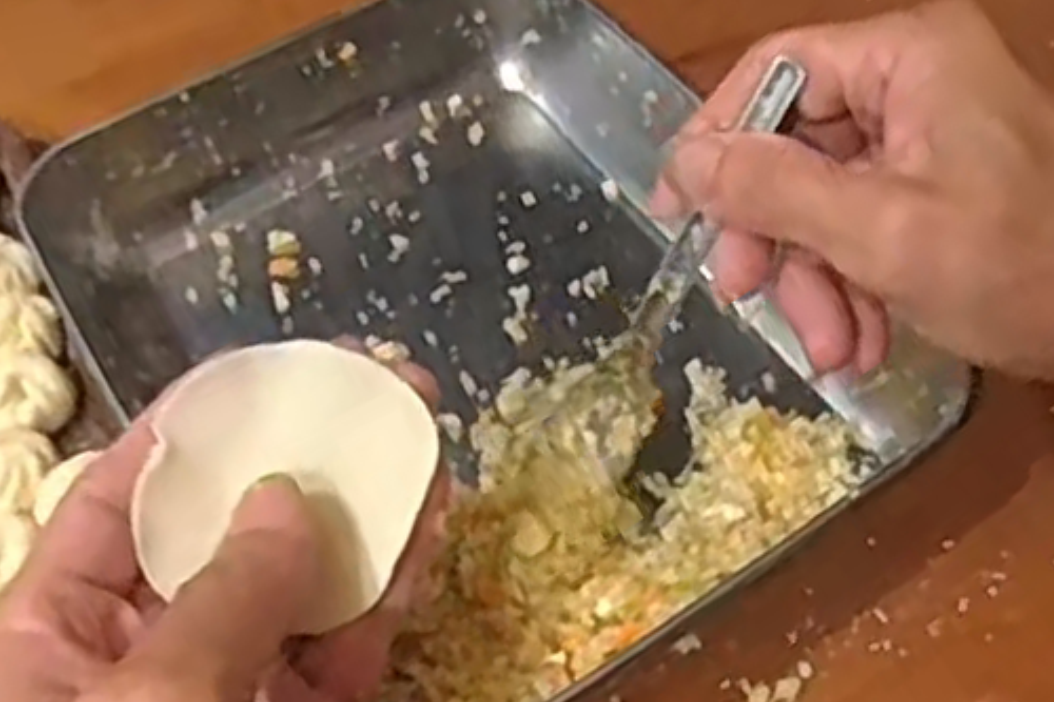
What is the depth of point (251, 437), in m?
0.282
